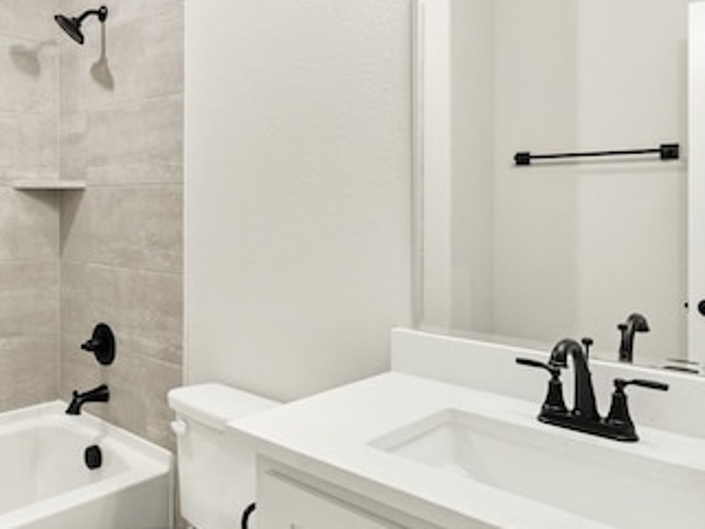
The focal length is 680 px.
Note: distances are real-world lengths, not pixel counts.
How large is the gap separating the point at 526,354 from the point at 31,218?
1955mm

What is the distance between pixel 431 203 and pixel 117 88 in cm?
135

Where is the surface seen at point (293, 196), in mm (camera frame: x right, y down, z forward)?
(-166, -183, 1834)

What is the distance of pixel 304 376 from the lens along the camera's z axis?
1.84 meters

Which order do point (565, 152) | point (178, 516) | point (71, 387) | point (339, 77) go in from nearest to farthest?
point (565, 152), point (339, 77), point (178, 516), point (71, 387)

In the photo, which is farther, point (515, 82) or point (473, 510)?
point (515, 82)

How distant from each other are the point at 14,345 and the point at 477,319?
1.84 meters

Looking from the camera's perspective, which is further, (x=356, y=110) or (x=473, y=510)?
(x=356, y=110)

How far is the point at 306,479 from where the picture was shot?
1105 millimetres

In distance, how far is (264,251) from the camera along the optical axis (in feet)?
6.27

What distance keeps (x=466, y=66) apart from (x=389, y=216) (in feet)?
1.20

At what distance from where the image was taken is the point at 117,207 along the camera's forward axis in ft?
7.70

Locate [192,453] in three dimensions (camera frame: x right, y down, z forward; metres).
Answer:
(-0.45, 0.53, 1.85)

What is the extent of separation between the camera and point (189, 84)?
2.08 m

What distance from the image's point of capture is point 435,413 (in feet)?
4.31

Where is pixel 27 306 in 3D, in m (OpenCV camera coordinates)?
(-1.28, 0.17, 2.50)

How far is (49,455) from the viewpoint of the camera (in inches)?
96.7

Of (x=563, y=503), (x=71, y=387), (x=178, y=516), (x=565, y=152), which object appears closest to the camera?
(x=563, y=503)

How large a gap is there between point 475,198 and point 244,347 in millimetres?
810

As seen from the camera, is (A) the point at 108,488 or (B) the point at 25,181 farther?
(B) the point at 25,181

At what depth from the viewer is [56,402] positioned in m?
2.60

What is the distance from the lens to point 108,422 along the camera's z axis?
95.1 inches

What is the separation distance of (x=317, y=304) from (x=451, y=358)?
0.42 meters
